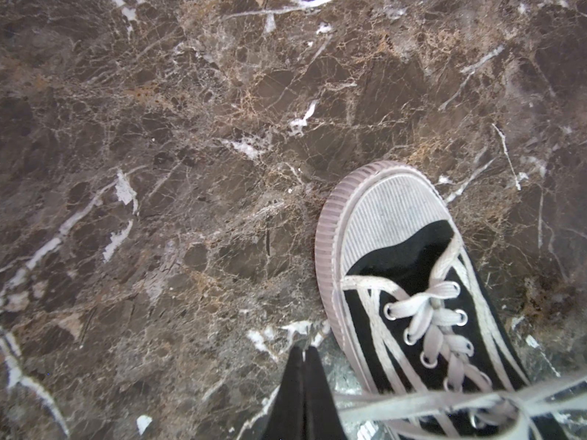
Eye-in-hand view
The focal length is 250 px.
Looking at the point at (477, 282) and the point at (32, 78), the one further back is the point at (32, 78).
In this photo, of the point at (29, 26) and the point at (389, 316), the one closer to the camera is the point at (389, 316).
